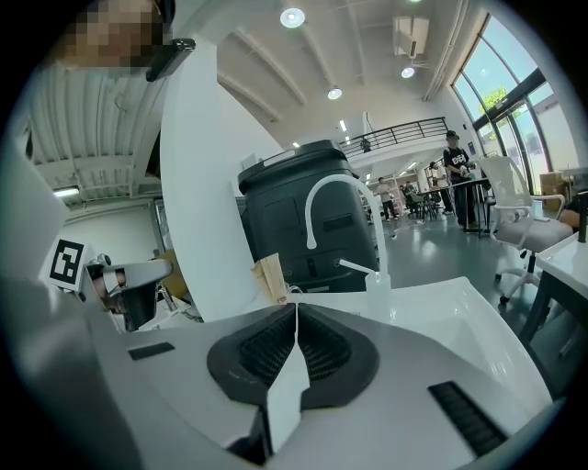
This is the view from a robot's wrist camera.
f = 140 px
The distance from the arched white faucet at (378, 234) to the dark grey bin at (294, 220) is 14.3in.
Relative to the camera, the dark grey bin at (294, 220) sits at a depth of 22.3in.
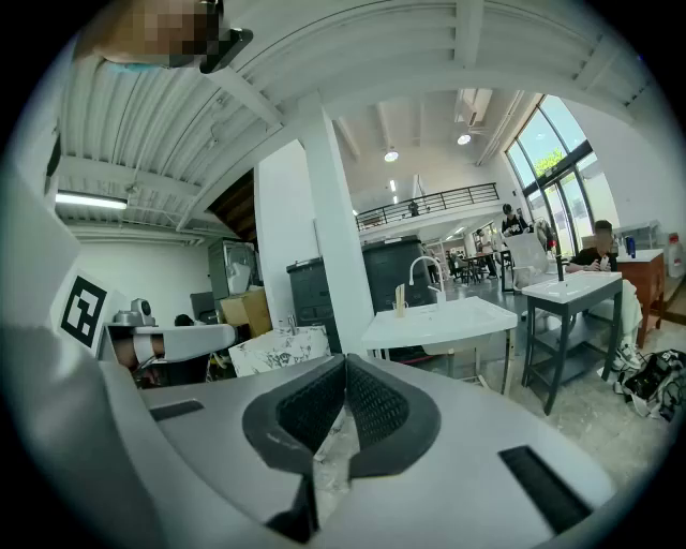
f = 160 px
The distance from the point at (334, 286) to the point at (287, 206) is 60.3in.
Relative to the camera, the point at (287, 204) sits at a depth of 78.7in.
